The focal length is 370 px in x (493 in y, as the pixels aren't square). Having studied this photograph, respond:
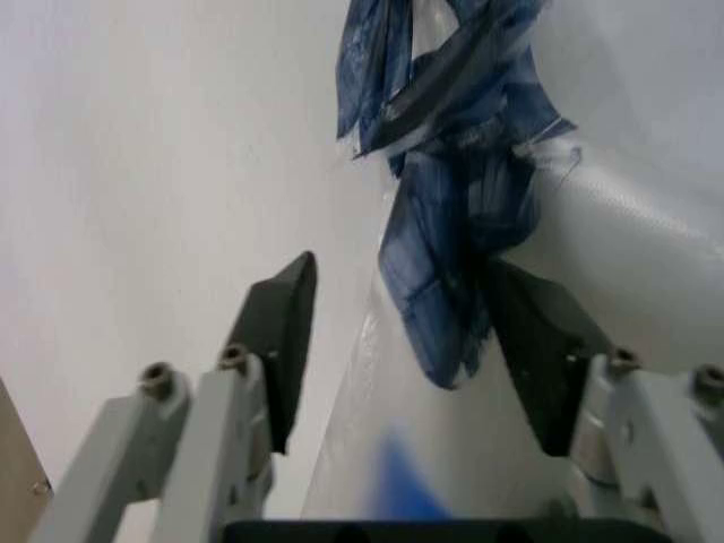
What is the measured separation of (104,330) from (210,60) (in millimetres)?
256

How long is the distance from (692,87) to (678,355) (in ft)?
0.18

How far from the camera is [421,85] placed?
97 mm

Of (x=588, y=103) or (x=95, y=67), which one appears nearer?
(x=588, y=103)

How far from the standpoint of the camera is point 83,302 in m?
0.35

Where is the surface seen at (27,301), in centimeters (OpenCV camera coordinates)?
(-40.6, 2.5, 44.9)

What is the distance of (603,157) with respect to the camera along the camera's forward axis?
0.11 meters

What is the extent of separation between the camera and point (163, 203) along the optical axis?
242 mm

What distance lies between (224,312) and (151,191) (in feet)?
0.27

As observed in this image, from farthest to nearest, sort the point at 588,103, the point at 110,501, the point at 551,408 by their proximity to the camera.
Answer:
the point at 588,103 → the point at 551,408 → the point at 110,501

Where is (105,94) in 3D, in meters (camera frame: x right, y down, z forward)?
(-0.172, -0.092, 0.248)

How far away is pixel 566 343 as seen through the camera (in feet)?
0.28

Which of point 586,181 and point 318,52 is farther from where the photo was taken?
point 318,52

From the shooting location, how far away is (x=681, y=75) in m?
0.10

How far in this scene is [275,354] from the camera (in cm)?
8.7

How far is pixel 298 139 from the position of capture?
172 millimetres

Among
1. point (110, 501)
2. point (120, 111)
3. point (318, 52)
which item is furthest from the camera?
point (120, 111)

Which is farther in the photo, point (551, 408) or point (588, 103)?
point (588, 103)

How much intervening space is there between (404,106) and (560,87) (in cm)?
5.3

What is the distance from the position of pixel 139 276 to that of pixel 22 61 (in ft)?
0.56

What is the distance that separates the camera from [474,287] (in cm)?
11.7

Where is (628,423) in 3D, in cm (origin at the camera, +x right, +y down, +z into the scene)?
(5.3, 2.2, 7.1)
